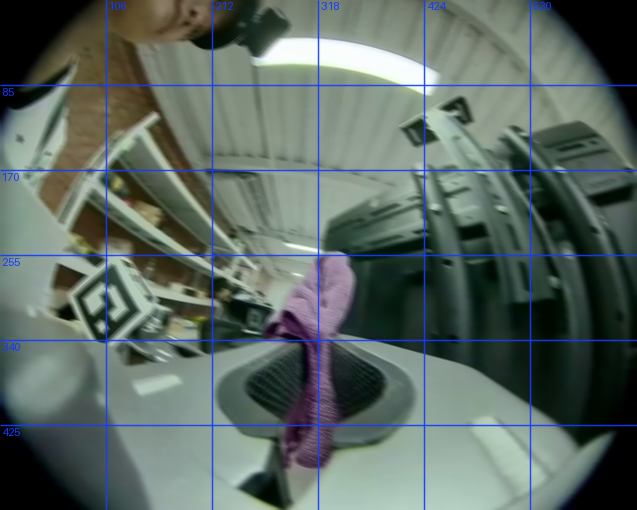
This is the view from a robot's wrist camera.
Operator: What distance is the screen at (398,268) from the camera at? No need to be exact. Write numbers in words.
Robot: thirty-four centimetres
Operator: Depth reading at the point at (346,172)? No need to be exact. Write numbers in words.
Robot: one hundred seventy-six centimetres
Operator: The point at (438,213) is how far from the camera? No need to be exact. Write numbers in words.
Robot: nineteen centimetres
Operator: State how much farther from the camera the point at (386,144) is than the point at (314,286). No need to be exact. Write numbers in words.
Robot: one hundred twenty centimetres
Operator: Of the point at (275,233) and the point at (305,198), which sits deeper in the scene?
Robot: the point at (275,233)
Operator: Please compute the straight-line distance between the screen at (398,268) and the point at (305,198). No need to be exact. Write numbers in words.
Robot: two hundred thirty centimetres
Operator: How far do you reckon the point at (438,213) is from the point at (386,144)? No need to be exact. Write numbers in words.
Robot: one hundred sixty-eight centimetres
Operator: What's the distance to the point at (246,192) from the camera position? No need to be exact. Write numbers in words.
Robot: two hundred six centimetres
